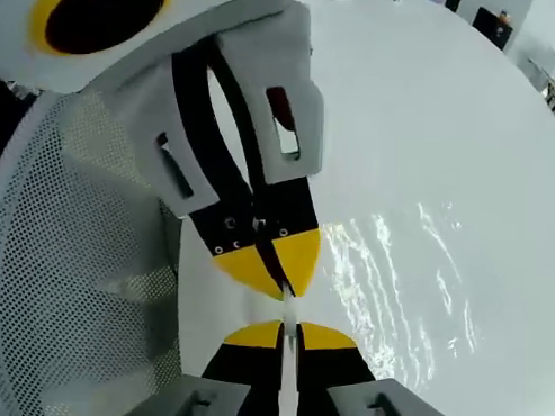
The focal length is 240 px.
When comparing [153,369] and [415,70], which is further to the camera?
[415,70]

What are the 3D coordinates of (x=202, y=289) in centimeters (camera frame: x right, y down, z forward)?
(-6.3, 6.8, 18.3)

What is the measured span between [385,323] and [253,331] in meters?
0.134

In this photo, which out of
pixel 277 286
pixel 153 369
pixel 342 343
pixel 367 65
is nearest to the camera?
pixel 342 343

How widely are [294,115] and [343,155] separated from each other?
0.178 meters

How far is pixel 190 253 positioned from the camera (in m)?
0.196

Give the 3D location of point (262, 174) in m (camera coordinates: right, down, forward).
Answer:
(-0.006, -0.013, 0.090)

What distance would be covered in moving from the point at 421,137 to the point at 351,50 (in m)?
0.220

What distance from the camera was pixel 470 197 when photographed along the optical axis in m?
0.217

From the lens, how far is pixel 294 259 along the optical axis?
11.0 cm

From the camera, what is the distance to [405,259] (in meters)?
0.191

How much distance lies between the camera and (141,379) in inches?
5.41

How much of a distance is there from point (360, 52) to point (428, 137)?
0.697 feet

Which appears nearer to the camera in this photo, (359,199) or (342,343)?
(342,343)

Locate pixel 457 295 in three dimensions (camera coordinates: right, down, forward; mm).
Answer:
(176, 87, 172)

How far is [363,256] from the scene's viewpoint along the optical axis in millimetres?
193

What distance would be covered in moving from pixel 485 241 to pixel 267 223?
0.262 m

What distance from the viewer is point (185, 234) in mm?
203

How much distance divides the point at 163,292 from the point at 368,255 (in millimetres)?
187

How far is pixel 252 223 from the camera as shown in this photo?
101mm

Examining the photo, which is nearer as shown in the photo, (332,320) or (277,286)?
(277,286)

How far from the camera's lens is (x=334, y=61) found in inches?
12.59

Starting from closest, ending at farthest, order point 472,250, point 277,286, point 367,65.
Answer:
point 277,286
point 472,250
point 367,65
